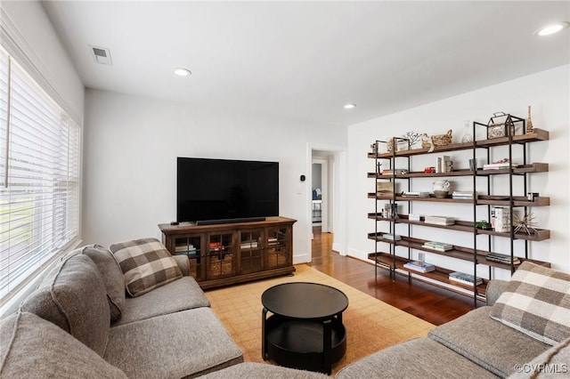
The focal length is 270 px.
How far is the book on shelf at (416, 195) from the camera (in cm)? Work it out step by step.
Endpoints: (401, 194), (430, 194)
Actual span ≈ 37.8 cm
Apparent span = 430 − 401 = 29 px
Distance = focal length × actual span ÷ apparent span = 270 × 37.8 ÷ 29 = 351.9 cm
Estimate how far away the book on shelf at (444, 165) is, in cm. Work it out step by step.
Endpoints: (444, 155), (444, 173)
Actual span ≈ 21.6 cm
Apparent span = 173 − 155 = 18 px
Distance = focal length × actual span ÷ apparent span = 270 × 21.6 ÷ 18 = 324.0 cm
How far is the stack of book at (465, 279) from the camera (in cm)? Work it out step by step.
Endpoints: (448, 276), (483, 282)
Actual span ≈ 39.5 cm
Apparent span = √((483 − 448)² + (282 − 276)²) = 36 px
Distance = focal length × actual span ÷ apparent span = 270 × 39.5 ÷ 36 = 296.2 cm
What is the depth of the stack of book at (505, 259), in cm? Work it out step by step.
Endpoints: (486, 254), (520, 262)
Actual span ≈ 36.0 cm
Apparent span = √((520 − 486)² + (262 − 254)²) = 35 px
Distance = focal length × actual span ÷ apparent span = 270 × 36.0 ÷ 35 = 277.7 cm
